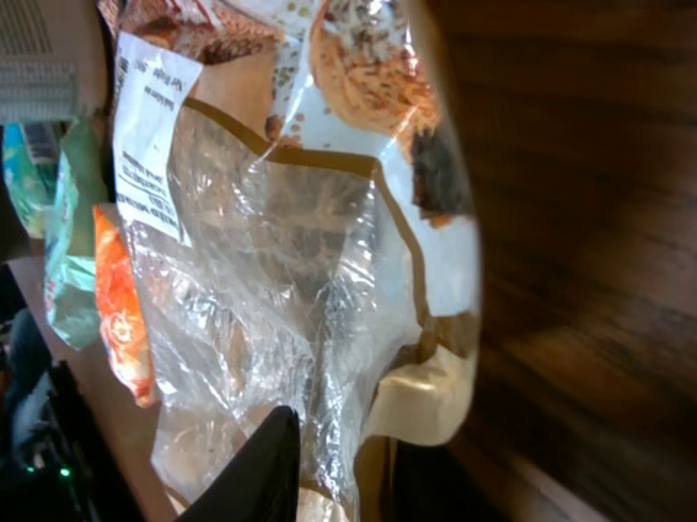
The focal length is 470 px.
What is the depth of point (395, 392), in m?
0.079
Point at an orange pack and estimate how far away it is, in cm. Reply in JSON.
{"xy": [124, 334], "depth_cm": 18.4}
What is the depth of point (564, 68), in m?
0.068
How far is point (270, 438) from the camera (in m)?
0.077
